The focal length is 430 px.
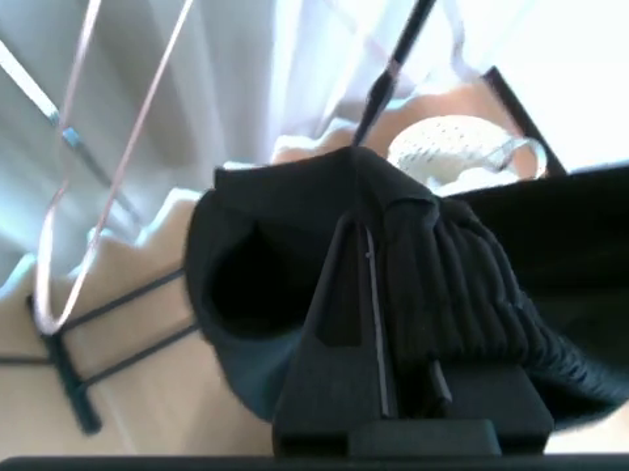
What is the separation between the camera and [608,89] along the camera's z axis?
129.1 cm

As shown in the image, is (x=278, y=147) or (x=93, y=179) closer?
(x=93, y=179)

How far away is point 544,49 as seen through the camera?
4.722 ft

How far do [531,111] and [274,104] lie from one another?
1.07 metres

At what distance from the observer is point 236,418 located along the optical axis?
1.21 metres

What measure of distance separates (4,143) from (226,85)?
440 mm

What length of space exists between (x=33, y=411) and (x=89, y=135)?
0.78 meters

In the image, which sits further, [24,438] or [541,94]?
[541,94]

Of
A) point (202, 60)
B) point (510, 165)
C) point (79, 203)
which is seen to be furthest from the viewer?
point (510, 165)

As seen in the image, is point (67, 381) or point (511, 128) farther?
point (511, 128)

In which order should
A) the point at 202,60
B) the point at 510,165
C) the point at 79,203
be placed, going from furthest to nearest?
the point at 510,165 > the point at 79,203 > the point at 202,60

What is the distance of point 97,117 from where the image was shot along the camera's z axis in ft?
2.71

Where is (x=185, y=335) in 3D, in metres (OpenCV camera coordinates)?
(-0.367, 0.287, 1.267)

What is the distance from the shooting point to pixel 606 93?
130.1cm

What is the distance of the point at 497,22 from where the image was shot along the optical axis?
1.35 m

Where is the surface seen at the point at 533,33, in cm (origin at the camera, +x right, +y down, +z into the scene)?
(77.6, -71.8, 145.0)

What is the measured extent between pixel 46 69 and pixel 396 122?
1182 mm

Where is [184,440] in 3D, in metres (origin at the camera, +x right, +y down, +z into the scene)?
(-0.345, 0.547, 1.175)

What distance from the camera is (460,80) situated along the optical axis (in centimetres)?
166.5

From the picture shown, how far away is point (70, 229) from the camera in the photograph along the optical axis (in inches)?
45.40

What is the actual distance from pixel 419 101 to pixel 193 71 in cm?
102.2

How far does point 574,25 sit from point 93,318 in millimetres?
1714

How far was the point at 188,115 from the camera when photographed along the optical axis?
3.122 ft
